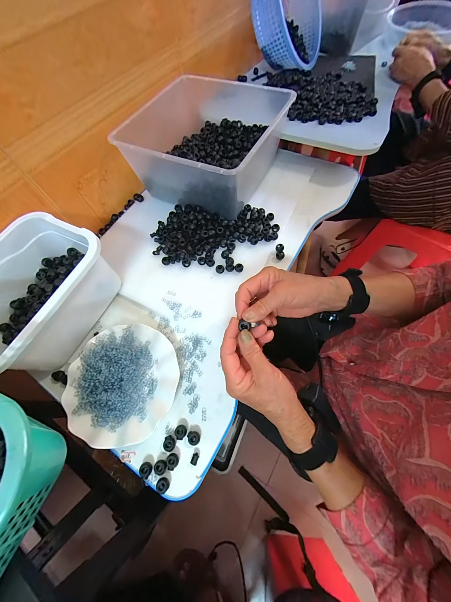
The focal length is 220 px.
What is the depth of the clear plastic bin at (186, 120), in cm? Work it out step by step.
Opposite edges: (111, 132), (266, 175)
True span ≈ 38.5 cm
Apparent span = √((266 - 111)² + (175 - 132)²) = 161 px
Distance from the camera = focal length · true span / apparent span = 220 · 38.5 / 161 = 52.6 cm
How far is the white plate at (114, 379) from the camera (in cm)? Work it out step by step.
Opposite edges: (120, 325), (120, 448)
True span ≈ 20.0 cm
Apparent span = 448 - 325 = 123 px
Distance from the camera = focal length · true span / apparent span = 220 · 20.0 / 123 = 35.8 cm
